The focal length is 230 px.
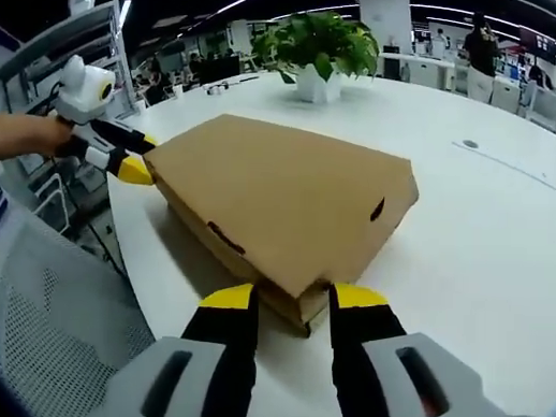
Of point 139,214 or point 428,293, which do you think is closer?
point 428,293

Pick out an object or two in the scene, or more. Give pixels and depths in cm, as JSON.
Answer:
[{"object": "plant", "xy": [318, 45], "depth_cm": 47.2}, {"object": "shoe box", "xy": [286, 201], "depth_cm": 15.1}]

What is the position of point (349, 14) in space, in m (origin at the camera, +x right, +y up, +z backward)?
(1.815, 5.060, -4.093)

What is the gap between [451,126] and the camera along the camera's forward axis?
0.418 meters

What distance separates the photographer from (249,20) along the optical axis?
4.790 m

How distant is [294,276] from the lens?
0.111 meters

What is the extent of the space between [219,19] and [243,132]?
6972 mm

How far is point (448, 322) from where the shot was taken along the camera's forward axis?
0.138 metres

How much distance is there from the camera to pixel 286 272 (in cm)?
11.3

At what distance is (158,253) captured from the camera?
0.257 meters

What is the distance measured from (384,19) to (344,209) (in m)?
5.956

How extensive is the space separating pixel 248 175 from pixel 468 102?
0.933 meters

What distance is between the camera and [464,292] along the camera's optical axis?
0.152m

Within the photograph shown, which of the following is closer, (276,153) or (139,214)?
(276,153)

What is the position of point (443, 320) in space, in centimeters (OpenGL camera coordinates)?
(14.1, -10.4, -14.1)

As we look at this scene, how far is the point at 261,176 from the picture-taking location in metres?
0.175

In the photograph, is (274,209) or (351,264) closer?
(351,264)

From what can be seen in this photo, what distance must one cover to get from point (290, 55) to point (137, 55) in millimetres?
6578
